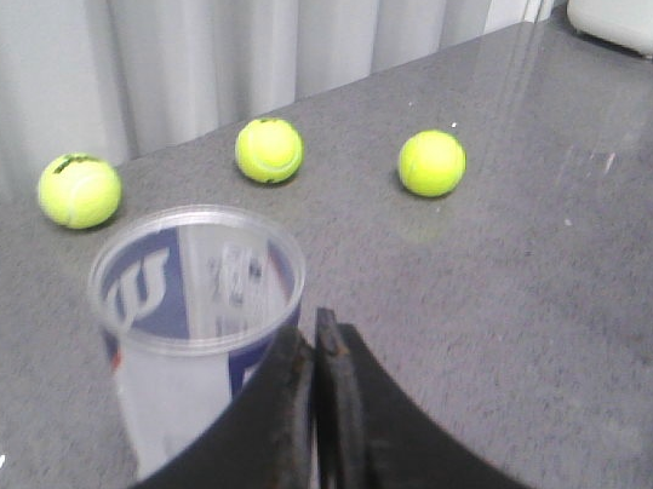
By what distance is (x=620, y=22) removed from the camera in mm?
911

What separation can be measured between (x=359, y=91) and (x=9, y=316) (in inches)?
19.99

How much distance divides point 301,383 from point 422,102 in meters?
0.719

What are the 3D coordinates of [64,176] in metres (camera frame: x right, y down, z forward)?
(-0.225, -0.059, 0.508)

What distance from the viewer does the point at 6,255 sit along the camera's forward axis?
1.703 feet

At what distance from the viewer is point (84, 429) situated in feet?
1.298

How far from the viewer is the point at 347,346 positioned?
0.104 m

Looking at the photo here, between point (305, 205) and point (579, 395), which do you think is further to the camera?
point (305, 205)

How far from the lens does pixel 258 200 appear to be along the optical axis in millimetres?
593

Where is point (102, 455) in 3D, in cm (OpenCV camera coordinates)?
(-14.3, 13.5, 38.2)

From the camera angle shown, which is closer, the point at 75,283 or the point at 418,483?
the point at 418,483

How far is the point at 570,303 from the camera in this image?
0.501m

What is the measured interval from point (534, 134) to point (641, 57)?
1.100 ft

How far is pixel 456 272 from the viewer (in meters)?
0.523

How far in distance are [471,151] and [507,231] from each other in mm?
145

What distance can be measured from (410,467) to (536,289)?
0.474 metres

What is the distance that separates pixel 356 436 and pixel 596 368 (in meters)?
0.427

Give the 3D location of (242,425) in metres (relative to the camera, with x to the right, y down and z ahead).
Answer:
(-0.011, 0.023, 0.078)

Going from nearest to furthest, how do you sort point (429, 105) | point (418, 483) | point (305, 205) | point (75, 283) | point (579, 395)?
point (418, 483), point (579, 395), point (75, 283), point (305, 205), point (429, 105)

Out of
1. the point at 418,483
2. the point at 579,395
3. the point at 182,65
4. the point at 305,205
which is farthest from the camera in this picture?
the point at 182,65

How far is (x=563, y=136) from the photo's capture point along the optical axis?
2.347 ft

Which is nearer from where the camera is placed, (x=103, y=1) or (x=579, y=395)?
(x=579, y=395)

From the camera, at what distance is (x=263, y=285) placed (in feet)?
0.779
